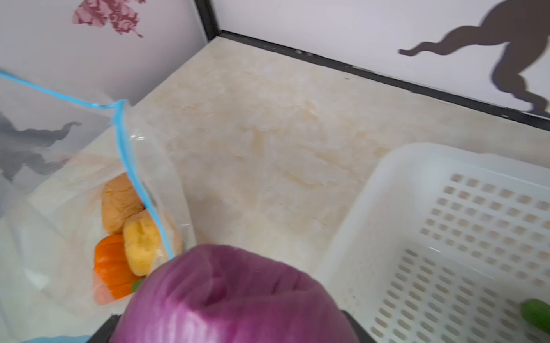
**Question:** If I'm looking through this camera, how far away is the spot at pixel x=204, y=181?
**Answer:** 39.9cm

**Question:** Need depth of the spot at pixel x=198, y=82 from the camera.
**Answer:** 55.1cm

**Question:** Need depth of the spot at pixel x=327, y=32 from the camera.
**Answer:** 51.0cm

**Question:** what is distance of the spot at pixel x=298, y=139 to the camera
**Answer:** 41.9cm

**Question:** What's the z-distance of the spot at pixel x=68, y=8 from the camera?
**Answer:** 43.8cm

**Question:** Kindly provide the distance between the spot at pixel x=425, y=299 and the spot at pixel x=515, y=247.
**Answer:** 8.2cm

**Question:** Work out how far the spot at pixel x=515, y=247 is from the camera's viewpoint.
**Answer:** 25.5cm

